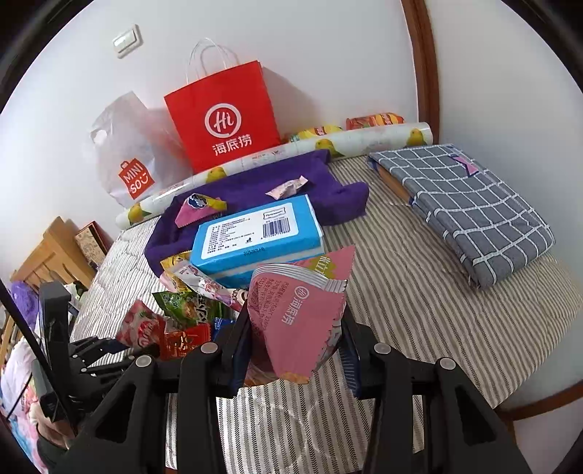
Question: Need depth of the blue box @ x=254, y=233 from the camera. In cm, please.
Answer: 24.8

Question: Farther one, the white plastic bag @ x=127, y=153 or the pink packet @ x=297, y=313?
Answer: white plastic bag

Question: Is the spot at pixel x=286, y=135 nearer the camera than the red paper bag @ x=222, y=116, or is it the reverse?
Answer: red paper bag @ x=222, y=116

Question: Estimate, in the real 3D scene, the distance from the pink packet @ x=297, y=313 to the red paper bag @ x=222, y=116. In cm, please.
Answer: 49.1

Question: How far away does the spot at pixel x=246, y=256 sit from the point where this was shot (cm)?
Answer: 23.5

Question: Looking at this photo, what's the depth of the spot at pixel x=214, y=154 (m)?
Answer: 0.482

